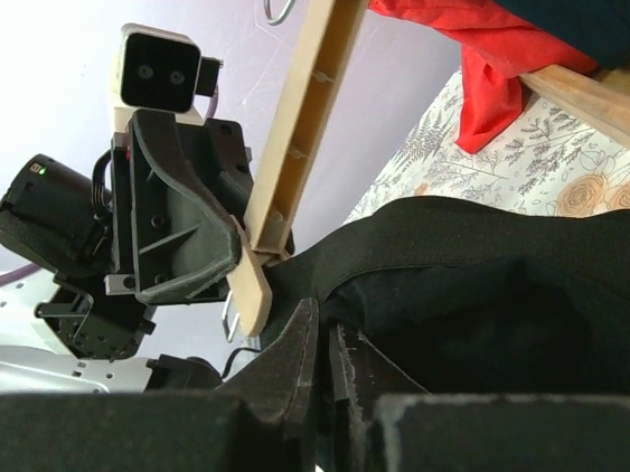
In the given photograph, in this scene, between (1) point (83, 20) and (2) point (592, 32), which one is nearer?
(2) point (592, 32)

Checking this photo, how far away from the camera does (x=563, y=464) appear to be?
0.099 feet

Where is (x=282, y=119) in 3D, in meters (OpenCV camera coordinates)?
(-0.011, -0.041, 0.171)

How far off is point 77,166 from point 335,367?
70.0 centimetres

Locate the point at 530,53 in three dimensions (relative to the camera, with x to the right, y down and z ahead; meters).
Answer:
(0.165, -0.140, 0.369)

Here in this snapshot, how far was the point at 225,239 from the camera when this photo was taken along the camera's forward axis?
0.617 ft

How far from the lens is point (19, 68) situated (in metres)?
0.65

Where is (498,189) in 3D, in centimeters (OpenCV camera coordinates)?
(16.4, -4.1, 42.9)

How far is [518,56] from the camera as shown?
1.229 ft

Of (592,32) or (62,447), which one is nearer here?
(62,447)

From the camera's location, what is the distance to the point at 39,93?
65.9 cm

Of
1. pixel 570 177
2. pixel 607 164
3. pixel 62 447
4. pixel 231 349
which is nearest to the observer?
pixel 62 447

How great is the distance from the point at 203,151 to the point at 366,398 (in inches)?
8.74

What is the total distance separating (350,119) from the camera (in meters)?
0.71

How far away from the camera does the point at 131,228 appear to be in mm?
253

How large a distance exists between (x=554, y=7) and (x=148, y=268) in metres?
0.32

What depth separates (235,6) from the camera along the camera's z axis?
2.131 ft

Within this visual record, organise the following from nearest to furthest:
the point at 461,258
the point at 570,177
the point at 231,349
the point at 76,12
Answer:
the point at 461,258
the point at 570,177
the point at 76,12
the point at 231,349

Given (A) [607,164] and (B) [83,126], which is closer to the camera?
(A) [607,164]

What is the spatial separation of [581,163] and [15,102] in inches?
26.83

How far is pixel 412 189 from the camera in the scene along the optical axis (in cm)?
58.5

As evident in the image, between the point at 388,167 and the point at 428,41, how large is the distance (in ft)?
0.60

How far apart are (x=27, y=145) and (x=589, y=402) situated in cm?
77.8
